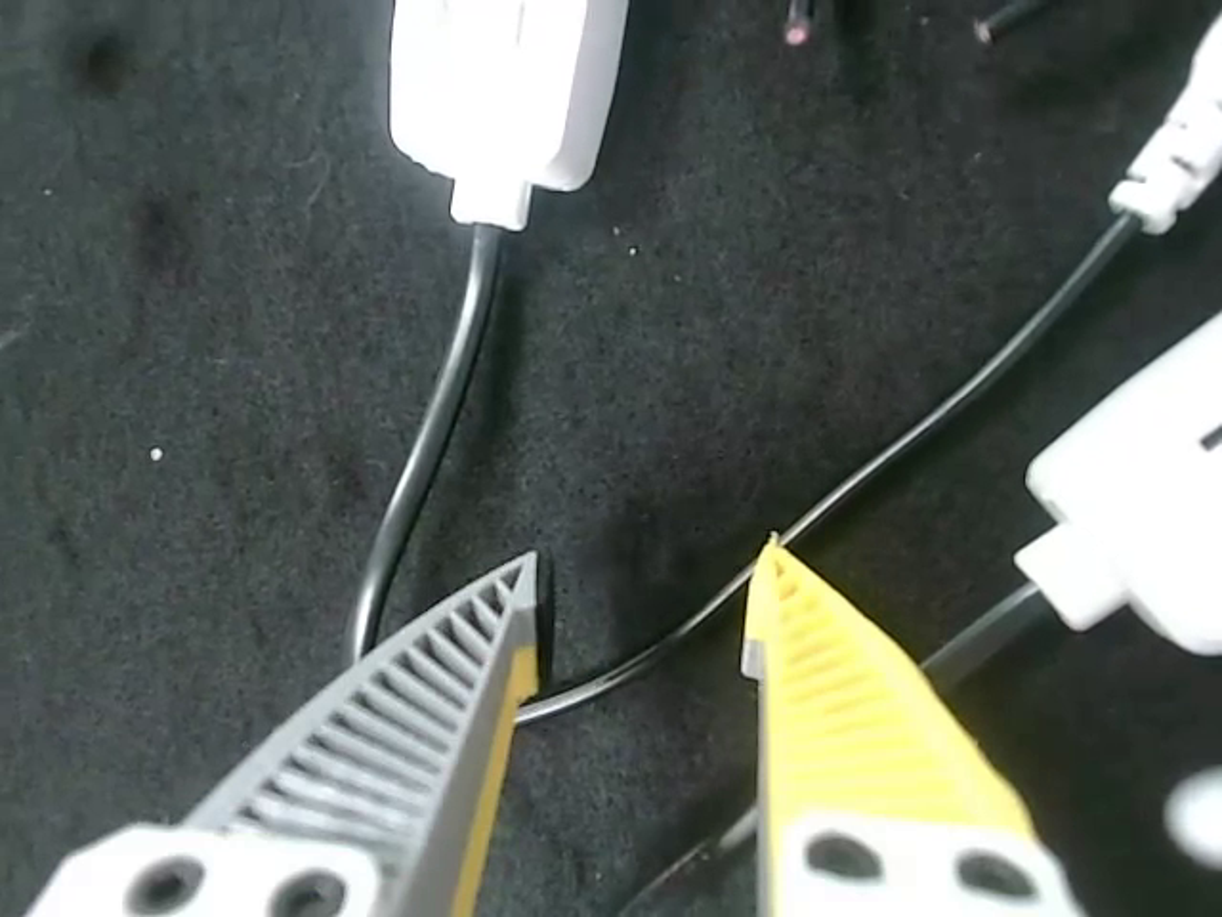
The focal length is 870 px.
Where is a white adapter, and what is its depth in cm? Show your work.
Position in the image: (503, 85)
Edge pixels: (390, 114), (606, 114)
Apparent size = 606 − 390 = 216 px
Actual size ≈ 3.2 cm
Depth = focal length × actual size ÷ apparent size = 870 × 3.2 ÷ 216 = 12.9 cm
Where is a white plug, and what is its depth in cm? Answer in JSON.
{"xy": [1177, 163], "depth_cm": 10.8}
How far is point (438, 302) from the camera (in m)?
0.147
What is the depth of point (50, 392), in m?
0.173
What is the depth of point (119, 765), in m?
0.167
